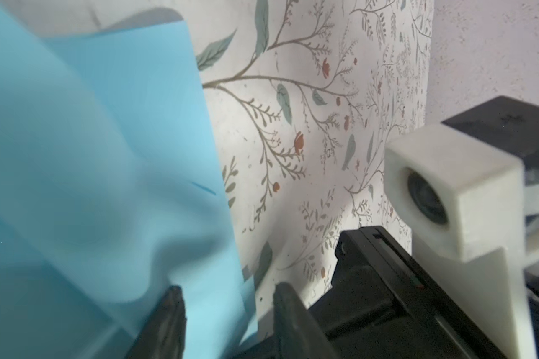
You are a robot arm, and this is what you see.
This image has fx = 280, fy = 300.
**Question:** How far do the arm's fingertips sit from the blue paper at [0, 280]?
[A] 3.7 centimetres
[B] 10.8 centimetres
[C] 6.3 centimetres
[D] 2.2 centimetres
**Answer:** [C] 6.3 centimetres

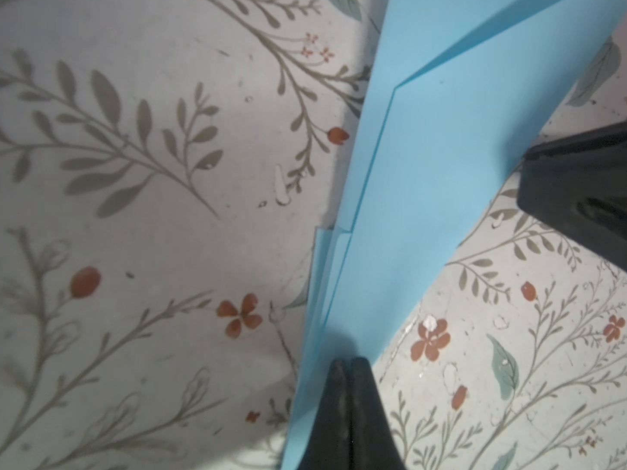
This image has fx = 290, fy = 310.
**Question:** How far do the arm's fingertips sit from the blue paper at [498, 23]?
[A] 5.8 centimetres
[B] 8.4 centimetres
[C] 12.0 centimetres
[D] 17.3 centimetres
**Answer:** [C] 12.0 centimetres

